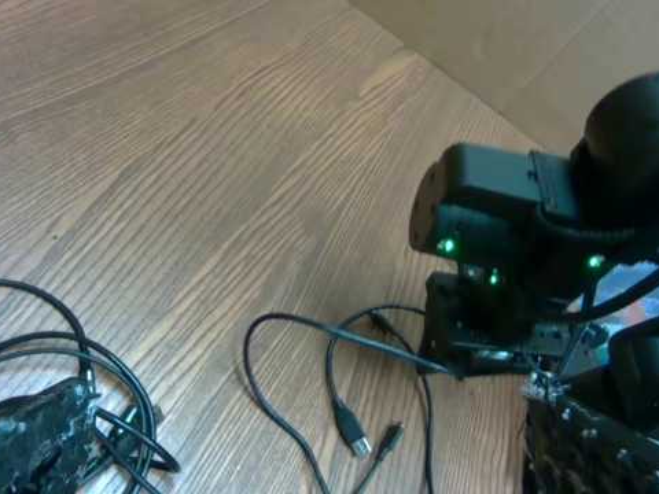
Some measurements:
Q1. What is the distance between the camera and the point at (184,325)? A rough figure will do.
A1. Approximately 37 centimetres.

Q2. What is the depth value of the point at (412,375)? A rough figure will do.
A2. The depth is 44 centimetres.

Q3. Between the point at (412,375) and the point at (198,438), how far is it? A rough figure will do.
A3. Straight line: 21 centimetres.

